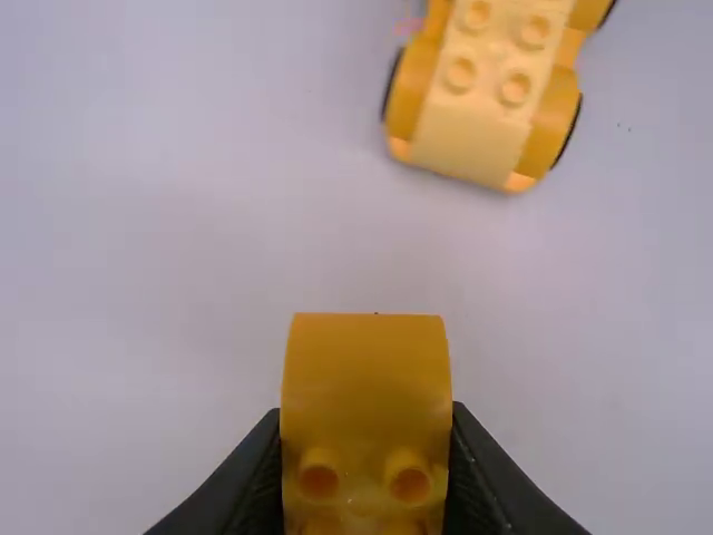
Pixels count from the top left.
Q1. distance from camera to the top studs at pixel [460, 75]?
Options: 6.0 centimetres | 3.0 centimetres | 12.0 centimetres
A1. 12.0 centimetres

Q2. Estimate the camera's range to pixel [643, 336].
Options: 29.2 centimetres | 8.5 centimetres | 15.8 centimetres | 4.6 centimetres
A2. 15.8 centimetres

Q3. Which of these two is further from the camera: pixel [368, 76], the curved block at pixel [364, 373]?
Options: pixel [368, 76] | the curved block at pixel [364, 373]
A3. pixel [368, 76]

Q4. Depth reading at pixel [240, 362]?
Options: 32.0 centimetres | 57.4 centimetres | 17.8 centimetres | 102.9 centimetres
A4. 17.8 centimetres

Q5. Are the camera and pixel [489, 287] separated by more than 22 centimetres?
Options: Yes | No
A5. No

